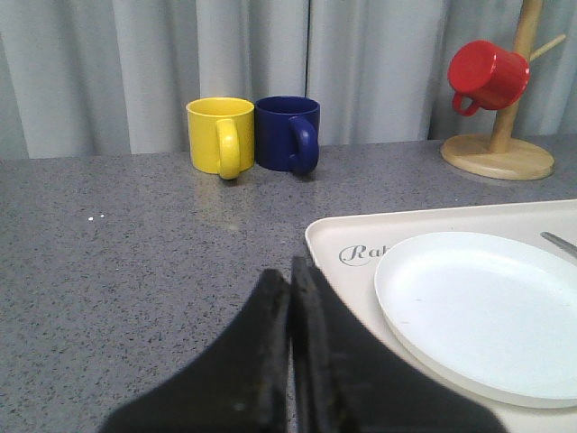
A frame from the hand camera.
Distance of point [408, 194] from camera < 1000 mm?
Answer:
yes
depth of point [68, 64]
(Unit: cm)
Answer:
approx. 58.9 cm
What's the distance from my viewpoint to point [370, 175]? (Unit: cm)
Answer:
approx. 58.8 cm
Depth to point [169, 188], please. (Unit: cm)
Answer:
approx. 54.5 cm
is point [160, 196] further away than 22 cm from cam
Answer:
yes
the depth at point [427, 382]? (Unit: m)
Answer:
approx. 0.067 m
